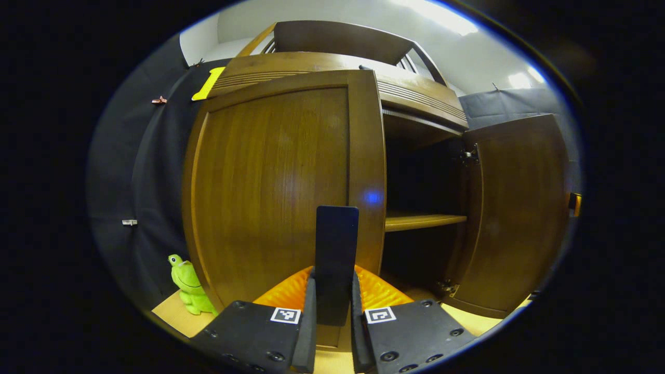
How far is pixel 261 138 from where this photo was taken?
16.7 cm

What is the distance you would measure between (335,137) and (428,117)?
245 mm

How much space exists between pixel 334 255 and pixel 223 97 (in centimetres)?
27.4

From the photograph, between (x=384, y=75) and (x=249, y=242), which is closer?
(x=249, y=242)

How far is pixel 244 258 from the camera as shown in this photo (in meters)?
0.168

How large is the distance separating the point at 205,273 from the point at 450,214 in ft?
1.725

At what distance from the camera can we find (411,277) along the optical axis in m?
0.459

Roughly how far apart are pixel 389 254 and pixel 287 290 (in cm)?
63.7

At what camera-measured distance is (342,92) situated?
0.532 feet

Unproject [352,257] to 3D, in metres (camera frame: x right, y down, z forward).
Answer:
(0.017, 0.061, 0.119)

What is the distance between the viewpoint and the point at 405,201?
1.822ft

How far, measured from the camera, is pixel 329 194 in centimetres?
15.9

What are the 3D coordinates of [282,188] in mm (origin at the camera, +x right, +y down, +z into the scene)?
(-48, 0, 162)

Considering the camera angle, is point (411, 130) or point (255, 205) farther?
point (411, 130)

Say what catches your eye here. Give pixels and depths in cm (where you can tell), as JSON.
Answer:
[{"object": "shoe cabinet", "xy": [415, 98], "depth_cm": 25.7}, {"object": "black cloth wall", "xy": [130, 171]}, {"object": "pale wooden floor", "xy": [171, 316]}, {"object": "green frog toy", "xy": [189, 284]}]

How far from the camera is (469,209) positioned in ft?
0.896

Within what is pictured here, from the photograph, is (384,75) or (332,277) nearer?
(332,277)

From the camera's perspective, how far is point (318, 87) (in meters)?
0.161
